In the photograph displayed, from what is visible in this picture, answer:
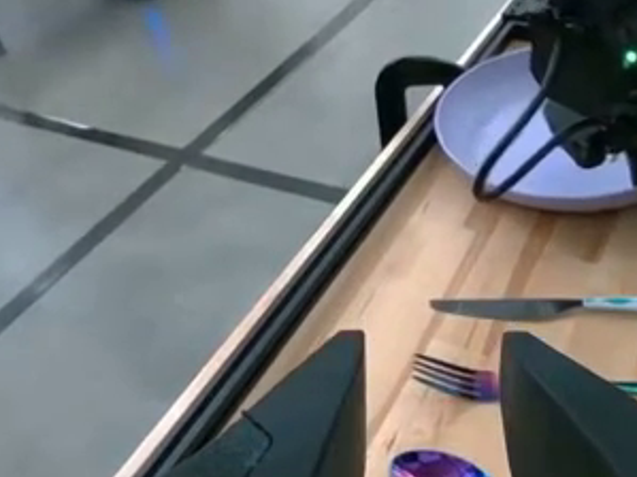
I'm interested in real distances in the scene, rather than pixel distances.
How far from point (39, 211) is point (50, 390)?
0.759 m

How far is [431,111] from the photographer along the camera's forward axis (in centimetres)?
67.7

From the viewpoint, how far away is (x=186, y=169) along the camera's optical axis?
7.454 feet

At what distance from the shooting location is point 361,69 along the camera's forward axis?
8.474 ft

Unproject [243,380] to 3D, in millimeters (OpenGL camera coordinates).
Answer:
(-50, -98, -482)

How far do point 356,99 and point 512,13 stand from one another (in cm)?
164.1

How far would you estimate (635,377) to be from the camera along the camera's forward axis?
1.404 ft

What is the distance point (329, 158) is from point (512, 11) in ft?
4.552

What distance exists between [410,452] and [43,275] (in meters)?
1.798

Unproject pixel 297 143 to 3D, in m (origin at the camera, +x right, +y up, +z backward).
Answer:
(-0.064, 0.309, -2.274)

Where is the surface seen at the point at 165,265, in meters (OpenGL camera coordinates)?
(-0.414, -0.073, -1.931)

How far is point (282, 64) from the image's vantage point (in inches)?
106.55

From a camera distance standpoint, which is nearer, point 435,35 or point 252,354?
point 252,354

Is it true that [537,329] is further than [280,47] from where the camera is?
No

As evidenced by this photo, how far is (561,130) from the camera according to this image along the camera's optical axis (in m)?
0.448

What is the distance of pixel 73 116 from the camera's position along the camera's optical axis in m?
2.671

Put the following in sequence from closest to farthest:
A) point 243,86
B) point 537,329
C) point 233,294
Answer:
point 537,329
point 233,294
point 243,86

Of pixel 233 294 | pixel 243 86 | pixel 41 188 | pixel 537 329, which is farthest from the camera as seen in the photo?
pixel 243 86

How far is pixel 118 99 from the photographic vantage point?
8.921 ft

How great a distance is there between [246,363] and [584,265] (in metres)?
0.263

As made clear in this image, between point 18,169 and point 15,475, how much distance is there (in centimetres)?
125.5

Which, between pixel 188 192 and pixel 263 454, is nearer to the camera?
pixel 263 454

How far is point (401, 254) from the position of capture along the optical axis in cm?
55.7
